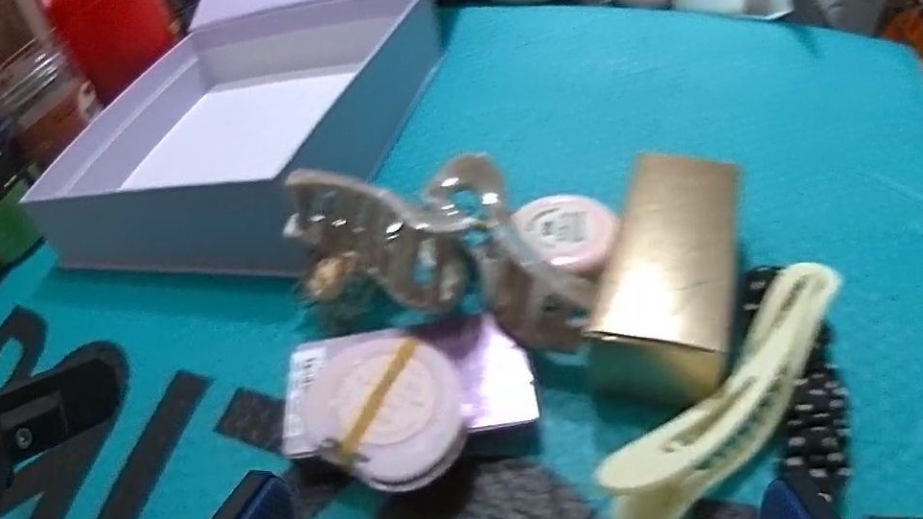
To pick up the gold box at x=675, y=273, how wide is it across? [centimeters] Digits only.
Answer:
4.5
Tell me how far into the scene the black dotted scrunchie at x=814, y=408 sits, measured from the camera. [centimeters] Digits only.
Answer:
16.9
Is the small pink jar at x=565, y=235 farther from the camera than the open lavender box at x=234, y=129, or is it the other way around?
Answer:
open lavender box
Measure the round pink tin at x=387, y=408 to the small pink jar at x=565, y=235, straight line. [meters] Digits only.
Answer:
0.100
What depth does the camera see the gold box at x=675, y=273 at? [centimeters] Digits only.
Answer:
19.5
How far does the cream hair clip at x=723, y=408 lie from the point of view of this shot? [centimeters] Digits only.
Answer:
18.0
